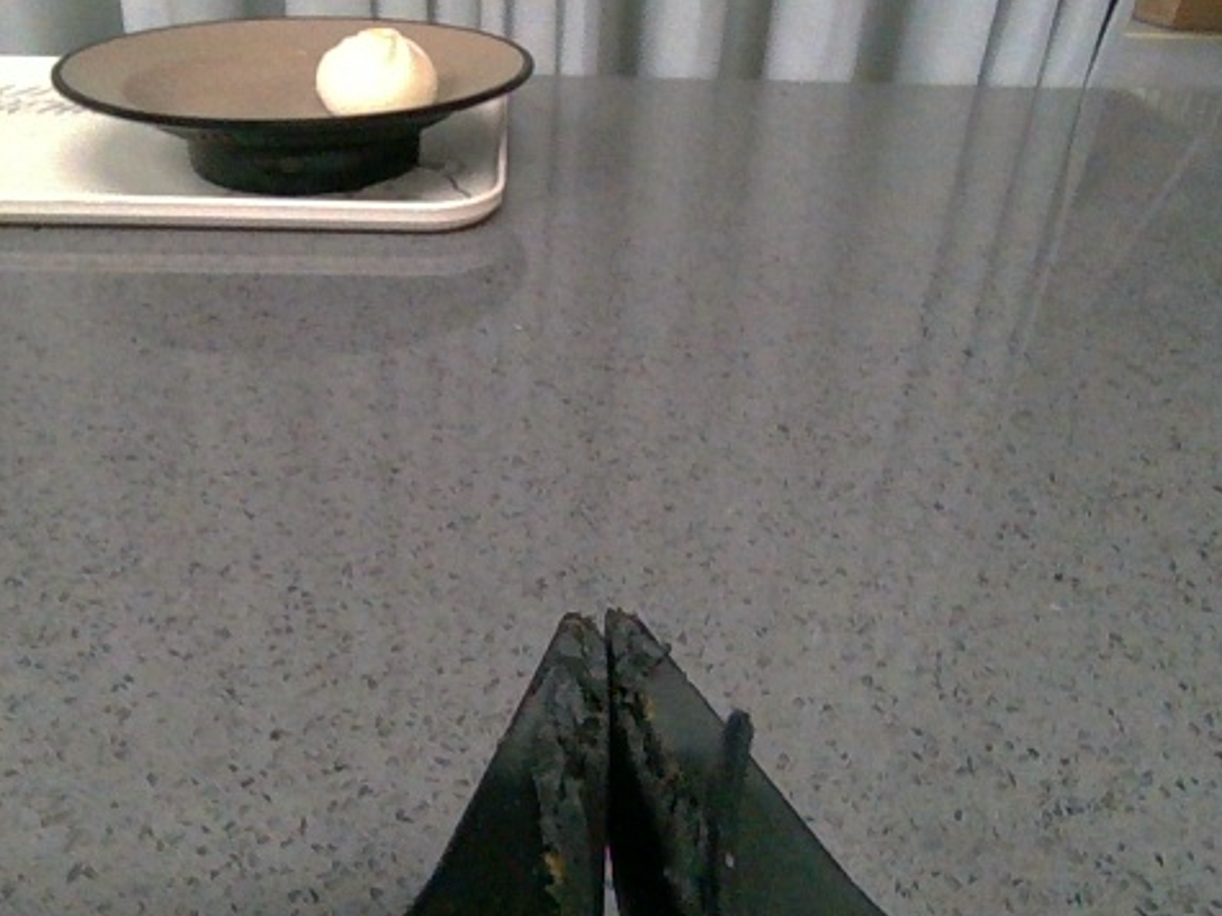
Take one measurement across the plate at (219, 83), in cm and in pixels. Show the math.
Real span ≈ 15.7 cm
Opposite edges: (86, 106), (469, 106)
Span in pixels = 469 − 86 = 383 px
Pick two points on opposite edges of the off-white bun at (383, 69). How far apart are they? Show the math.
Real span ≈ 5.3 cm
Opposite edges: (318, 76), (431, 64)
Span in pixels = √((431 − 318)² + (76 − 64)²) = 114 px
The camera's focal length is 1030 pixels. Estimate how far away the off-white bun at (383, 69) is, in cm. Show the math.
Distance = focal length × real span ÷ span in pixels = 1030 × 5.3 ÷ 114 = 47.9 cm
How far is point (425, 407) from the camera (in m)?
0.310
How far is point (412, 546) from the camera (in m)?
0.250
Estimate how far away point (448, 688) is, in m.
0.210
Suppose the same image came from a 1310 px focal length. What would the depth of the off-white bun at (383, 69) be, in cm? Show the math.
Distance = focal length × real span ÷ span in pixels = 1310 × 5.3 ÷ 114 = 60.9 cm
